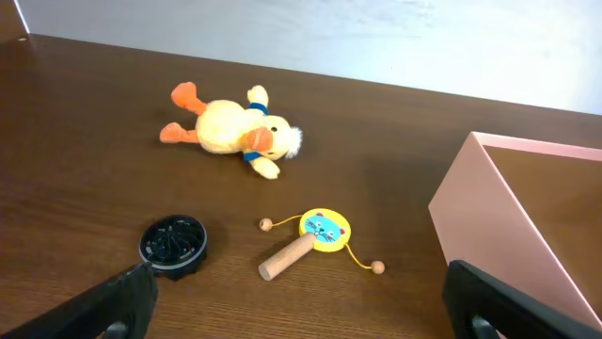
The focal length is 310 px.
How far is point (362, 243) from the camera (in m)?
0.29
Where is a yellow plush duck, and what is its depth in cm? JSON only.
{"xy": [235, 130], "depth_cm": 33.7}
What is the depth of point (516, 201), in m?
0.21
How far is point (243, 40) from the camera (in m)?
0.57
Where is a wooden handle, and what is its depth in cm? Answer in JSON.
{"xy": [280, 260], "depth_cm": 25.1}
